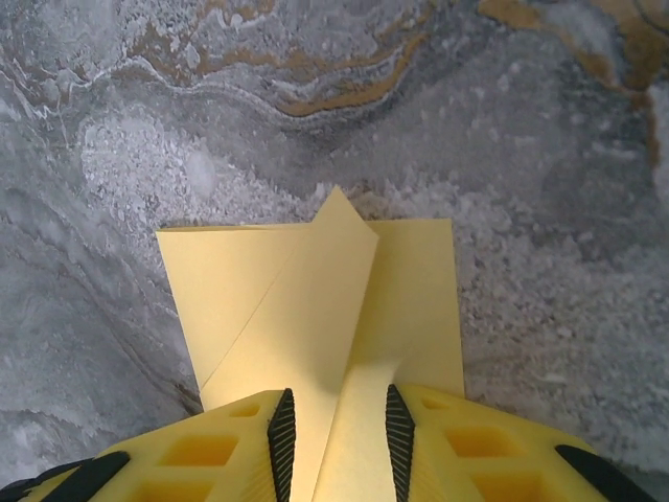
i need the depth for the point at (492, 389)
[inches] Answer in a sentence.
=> The estimated depth of the point at (492, 389) from the camera is 3.1 inches.
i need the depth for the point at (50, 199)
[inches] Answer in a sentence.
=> The estimated depth of the point at (50, 199) from the camera is 6.6 inches.
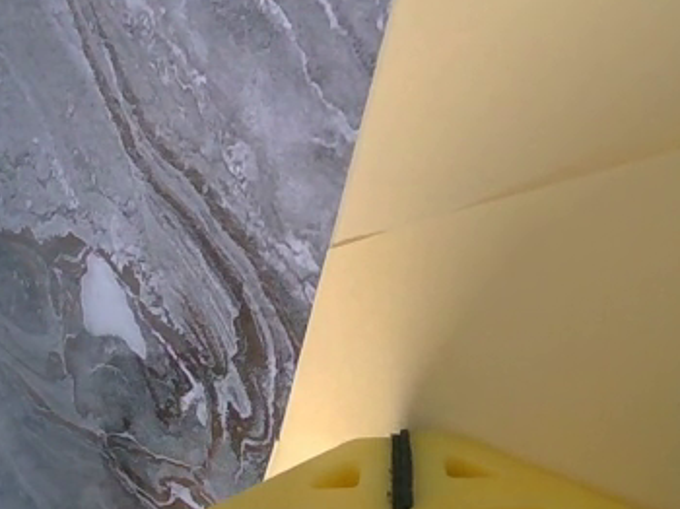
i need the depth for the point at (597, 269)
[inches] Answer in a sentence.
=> The estimated depth of the point at (597, 269) from the camera is 3.0 inches.
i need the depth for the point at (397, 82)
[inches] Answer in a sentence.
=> The estimated depth of the point at (397, 82) from the camera is 3.2 inches.
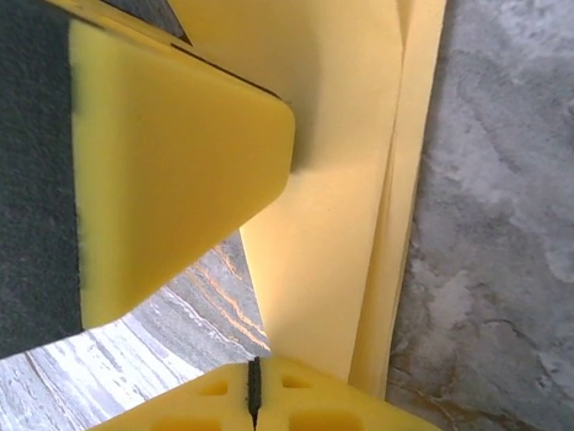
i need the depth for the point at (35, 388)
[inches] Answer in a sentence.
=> The estimated depth of the point at (35, 388) from the camera is 6.6 inches.
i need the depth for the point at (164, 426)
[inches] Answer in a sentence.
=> The estimated depth of the point at (164, 426) from the camera is 2.7 inches.
